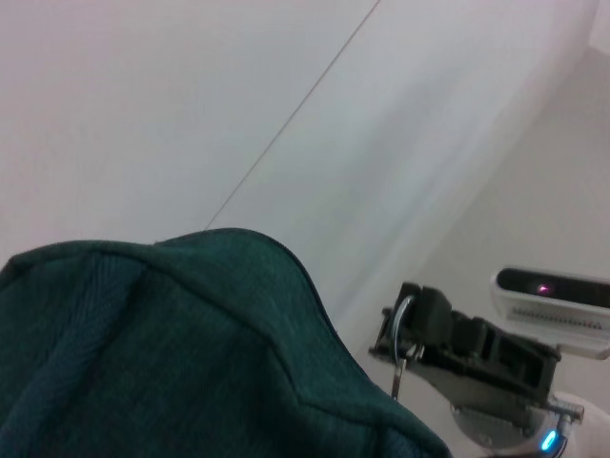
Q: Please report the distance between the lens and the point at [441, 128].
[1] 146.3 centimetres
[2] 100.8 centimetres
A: 2
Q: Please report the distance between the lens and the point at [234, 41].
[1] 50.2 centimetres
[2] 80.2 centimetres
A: 1
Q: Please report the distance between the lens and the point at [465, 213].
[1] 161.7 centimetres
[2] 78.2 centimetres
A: 1
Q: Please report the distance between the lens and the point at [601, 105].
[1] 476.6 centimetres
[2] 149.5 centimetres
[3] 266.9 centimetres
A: 2
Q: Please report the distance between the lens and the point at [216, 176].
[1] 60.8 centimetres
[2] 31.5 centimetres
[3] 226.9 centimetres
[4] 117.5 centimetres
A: 1
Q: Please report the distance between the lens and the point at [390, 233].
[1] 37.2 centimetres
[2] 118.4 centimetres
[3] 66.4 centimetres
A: 2
